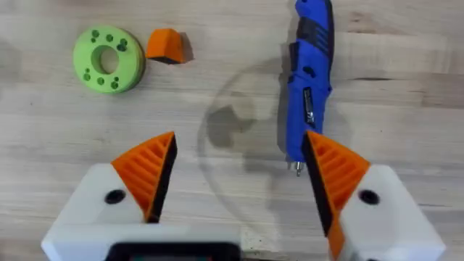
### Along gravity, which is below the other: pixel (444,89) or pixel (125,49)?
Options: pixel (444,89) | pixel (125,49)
pixel (444,89)

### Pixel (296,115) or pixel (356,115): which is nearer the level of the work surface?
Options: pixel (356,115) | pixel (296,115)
pixel (356,115)

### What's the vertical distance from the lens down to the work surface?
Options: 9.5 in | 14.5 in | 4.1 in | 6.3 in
14.5 in

